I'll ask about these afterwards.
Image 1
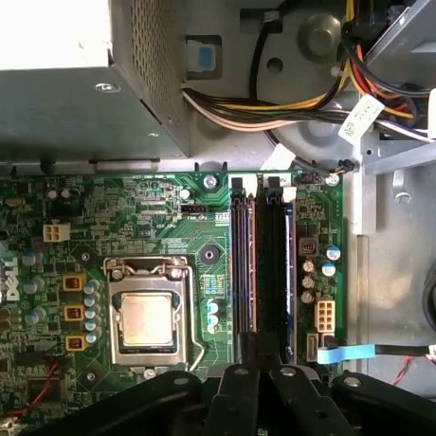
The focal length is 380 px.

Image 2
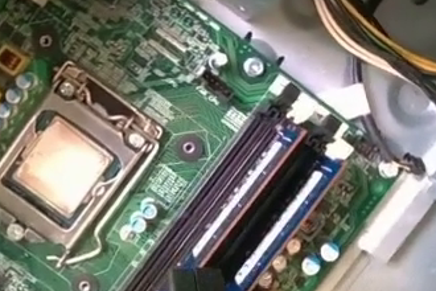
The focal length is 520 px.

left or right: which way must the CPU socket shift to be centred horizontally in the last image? Right
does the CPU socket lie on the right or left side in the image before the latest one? Left
